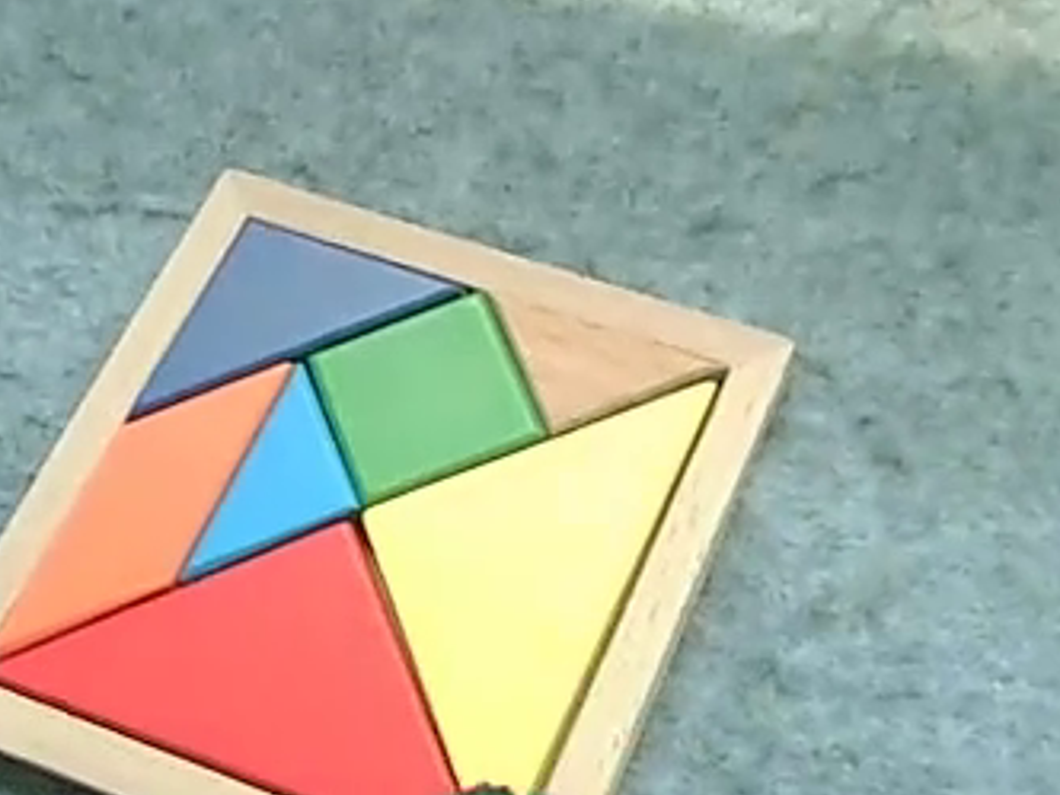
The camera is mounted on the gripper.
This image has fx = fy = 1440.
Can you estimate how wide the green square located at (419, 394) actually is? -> 3.6 centimeters
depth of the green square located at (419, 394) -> 26.5 centimeters
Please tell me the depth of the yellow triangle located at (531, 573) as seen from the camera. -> 25.0 centimeters
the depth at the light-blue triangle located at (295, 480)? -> 26.1 centimeters
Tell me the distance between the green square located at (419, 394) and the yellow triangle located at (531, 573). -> 4.2 centimeters
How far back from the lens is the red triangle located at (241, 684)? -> 24.5 centimeters
